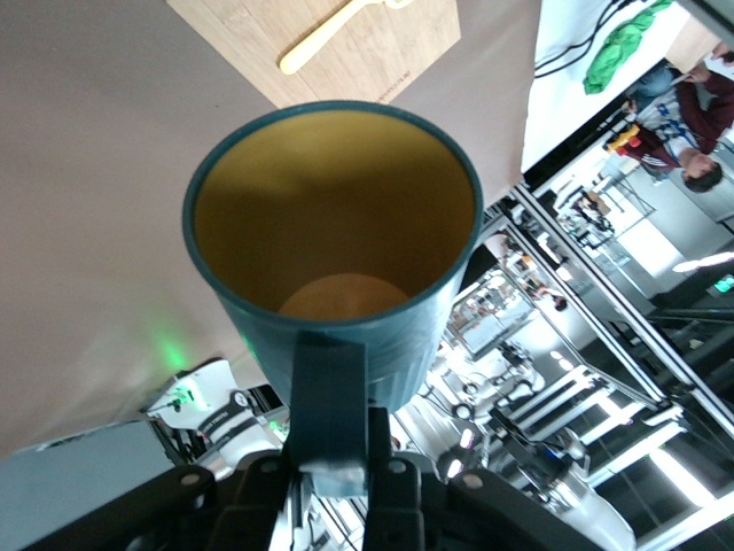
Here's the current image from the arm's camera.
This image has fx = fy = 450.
the spot at x=44, y=132 z distance from camera - 36 centimeters
the spot at x=375, y=66 z distance from camera - 53 centimeters
the spot at x=368, y=24 z distance from camera - 46 centimeters
the spot at x=524, y=82 z distance from camera - 89 centimeters
the spot at x=132, y=169 z distance from camera - 45 centimeters
the spot at x=557, y=491 z distance from camera - 85 centimeters
